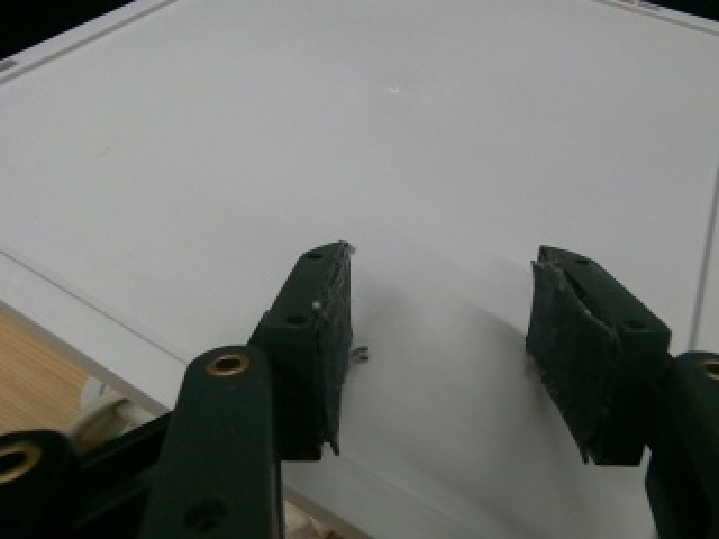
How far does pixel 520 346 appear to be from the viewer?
0.368 ft

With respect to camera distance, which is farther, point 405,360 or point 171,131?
point 171,131

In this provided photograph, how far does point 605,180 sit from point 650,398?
0.098m

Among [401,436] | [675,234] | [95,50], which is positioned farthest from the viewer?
[95,50]

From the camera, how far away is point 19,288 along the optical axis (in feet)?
0.387

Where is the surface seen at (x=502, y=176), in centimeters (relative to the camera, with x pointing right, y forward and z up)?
(4.4, 14.8, 2.9)

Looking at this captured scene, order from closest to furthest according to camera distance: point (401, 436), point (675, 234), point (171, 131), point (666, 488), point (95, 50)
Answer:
point (666, 488)
point (401, 436)
point (675, 234)
point (171, 131)
point (95, 50)

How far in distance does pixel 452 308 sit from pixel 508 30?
148 millimetres

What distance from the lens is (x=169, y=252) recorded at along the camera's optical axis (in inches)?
5.08

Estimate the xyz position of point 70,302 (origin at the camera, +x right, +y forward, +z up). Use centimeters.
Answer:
(-6.5, 11.6, -0.7)

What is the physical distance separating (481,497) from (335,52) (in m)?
0.165

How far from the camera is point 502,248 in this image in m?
0.130

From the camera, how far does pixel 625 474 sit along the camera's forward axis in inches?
3.17

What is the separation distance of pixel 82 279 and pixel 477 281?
97 millimetres

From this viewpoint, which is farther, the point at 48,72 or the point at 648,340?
the point at 48,72

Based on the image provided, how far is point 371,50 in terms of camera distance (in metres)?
0.193

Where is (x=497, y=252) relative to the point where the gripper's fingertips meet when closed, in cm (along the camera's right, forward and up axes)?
(1.9, 1.8, 1.1)

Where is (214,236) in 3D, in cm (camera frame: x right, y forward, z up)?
(-3.8, 13.2, 0.9)

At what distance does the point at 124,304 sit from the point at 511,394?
0.091 m

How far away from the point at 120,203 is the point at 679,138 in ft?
0.587

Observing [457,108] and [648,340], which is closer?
[648,340]

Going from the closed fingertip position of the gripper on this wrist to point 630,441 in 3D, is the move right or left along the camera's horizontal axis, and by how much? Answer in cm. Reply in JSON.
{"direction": "right", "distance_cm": 2.3}

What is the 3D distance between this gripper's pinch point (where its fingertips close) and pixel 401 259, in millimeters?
21

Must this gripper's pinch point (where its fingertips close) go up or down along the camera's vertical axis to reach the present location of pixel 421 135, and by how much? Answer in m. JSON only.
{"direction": "up", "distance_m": 0.050}

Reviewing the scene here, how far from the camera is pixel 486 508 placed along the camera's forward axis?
3.59 inches

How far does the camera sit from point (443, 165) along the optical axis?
0.151 metres

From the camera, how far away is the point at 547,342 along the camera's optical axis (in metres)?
0.088
